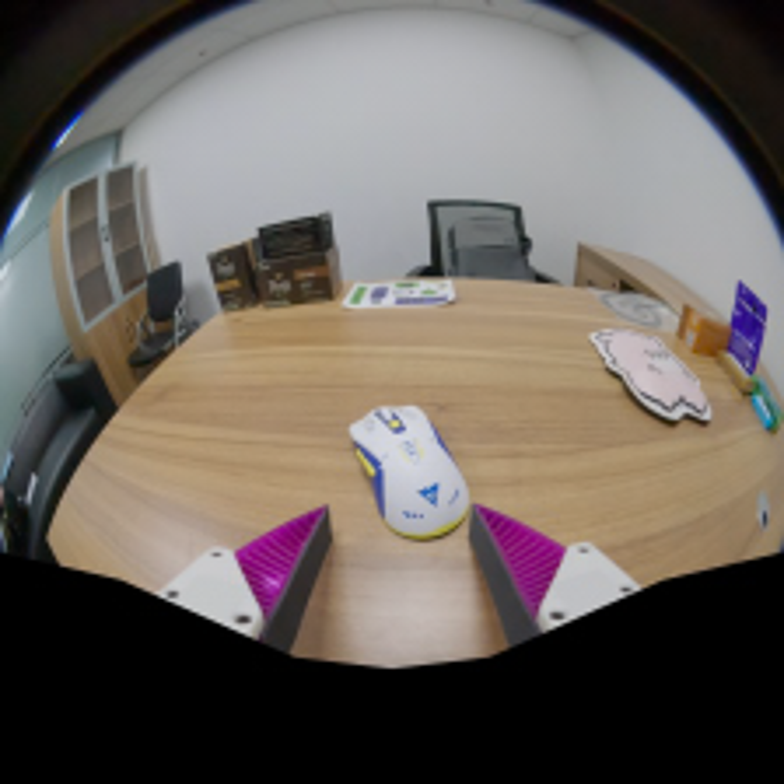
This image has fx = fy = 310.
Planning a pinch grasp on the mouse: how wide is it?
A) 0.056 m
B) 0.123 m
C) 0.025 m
A)
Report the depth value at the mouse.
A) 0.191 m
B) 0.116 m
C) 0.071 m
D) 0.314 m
A)
